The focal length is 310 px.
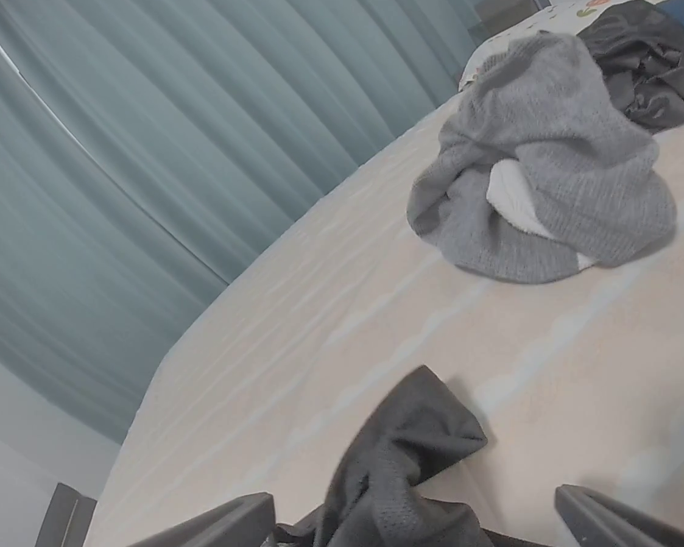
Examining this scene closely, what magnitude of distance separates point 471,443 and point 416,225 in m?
0.220

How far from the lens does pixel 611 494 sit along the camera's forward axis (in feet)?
0.219

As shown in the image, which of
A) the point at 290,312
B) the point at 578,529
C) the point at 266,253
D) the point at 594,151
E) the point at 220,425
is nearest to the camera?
the point at 578,529

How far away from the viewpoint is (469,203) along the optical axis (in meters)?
0.226

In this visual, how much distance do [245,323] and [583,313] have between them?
0.546 metres

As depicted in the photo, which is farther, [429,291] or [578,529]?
[429,291]

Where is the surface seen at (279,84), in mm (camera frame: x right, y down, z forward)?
(-262, -742, 1195)

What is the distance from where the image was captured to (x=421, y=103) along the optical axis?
1245 millimetres

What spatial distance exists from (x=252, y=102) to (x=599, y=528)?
1.449 m

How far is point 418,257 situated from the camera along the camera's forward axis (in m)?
0.292

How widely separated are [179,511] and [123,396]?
196.8cm

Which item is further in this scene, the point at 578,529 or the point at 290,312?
the point at 290,312

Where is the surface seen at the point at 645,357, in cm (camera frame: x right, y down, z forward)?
(12.7, 3.0, 9.1)

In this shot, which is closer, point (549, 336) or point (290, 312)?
point (549, 336)

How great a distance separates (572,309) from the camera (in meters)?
0.137

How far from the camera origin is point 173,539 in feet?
0.178

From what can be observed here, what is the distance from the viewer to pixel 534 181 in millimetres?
164

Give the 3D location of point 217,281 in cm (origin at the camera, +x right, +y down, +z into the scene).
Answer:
(-59.1, 2.6, 149.8)

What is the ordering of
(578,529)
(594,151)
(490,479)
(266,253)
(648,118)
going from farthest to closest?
(266,253)
(648,118)
(594,151)
(490,479)
(578,529)

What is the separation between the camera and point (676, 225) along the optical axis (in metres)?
0.121

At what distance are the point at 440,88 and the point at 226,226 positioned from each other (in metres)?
1.075

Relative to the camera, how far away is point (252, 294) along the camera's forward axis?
709 millimetres
